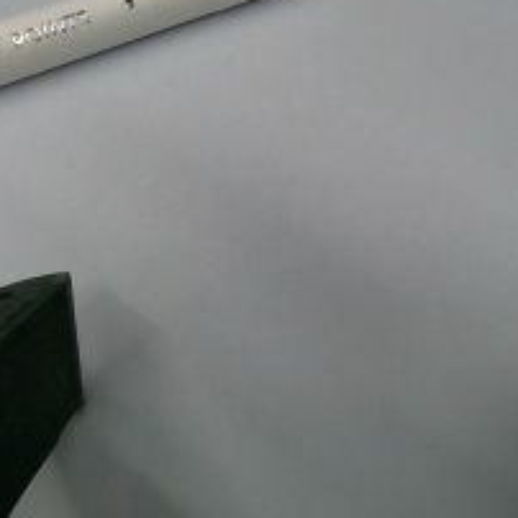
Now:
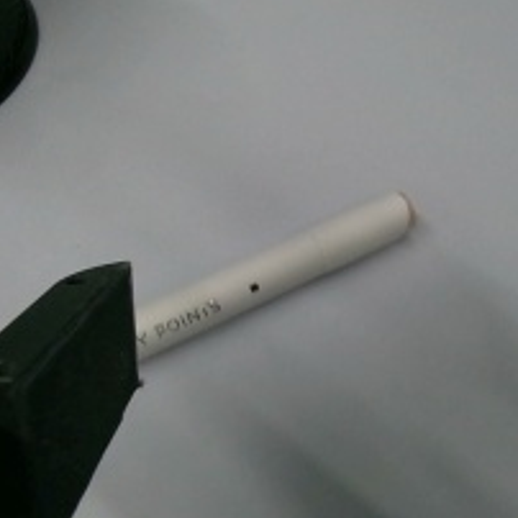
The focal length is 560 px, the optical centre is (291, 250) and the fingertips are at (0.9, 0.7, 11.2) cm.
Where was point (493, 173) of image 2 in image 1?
out of view
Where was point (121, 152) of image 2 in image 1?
out of view
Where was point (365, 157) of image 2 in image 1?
out of view
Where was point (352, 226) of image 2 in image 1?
out of view
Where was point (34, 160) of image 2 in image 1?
out of view
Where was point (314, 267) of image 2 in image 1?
out of view
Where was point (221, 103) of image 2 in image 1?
out of view
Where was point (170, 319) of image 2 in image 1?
[31, 25]
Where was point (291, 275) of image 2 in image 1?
[176, 0]
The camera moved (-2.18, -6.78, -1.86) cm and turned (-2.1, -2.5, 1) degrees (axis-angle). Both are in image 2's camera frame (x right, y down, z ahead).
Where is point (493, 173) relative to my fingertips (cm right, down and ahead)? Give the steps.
Match in image 1: out of view, so can't triangulate
Depth ~ 16.4 cm
Right of the camera = (x - centre x) * depth / focal length = (493 - 291) * 16.4 / 560 = 5.9 cm
Down from the camera = (y - centre y) * depth / focal length = (173 - 250) * 16.4 / 560 = -2.3 cm
From the fingertips = (right, down, depth) - fingertips = (5.9, -2.3, 16.4) - (0.9, 0.7, 11.2) = (5.0, -3.0, 5.2) cm
Would closing now pinch that exact spot? no
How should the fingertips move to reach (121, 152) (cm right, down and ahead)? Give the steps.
Match in image 1: out of view, so can't triangulate
Depth ~ 17.2 cm
Right of the camera = (x - centre x) * depth / focal length = (121 - 291) * 17.2 / 560 = -5.2 cm
Down from the camera = (y - centre y) * depth / focal length = (152 - 250) * 17.2 / 560 = -3.0 cm
From the fingertips = (right, down, depth) - fingertips = (-5.2, -3.0, 17.2) - (0.9, 0.7, 11.2) = (-6.1, -3.7, 6.0) cm
Would closing now pinch that exact spot? no
